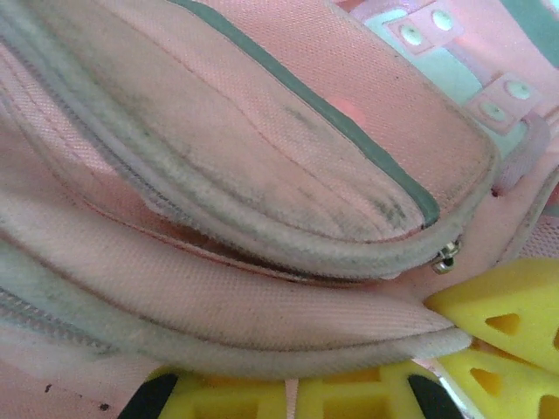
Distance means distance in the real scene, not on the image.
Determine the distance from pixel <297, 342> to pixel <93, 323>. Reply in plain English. Close to 3.7 centimeters.
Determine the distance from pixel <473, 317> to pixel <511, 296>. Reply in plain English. Close to 0.9 centimeters.
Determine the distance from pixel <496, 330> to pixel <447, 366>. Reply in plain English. Close to 1.4 centimeters.
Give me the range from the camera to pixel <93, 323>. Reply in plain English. I'd estimate 6.0 centimeters.
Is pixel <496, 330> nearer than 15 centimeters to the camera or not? yes
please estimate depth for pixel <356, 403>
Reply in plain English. Maybe 5.9 centimeters.
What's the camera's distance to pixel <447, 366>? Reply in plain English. That's 8.1 centimeters.
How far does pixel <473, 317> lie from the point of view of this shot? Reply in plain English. It's 7.8 centimeters away.
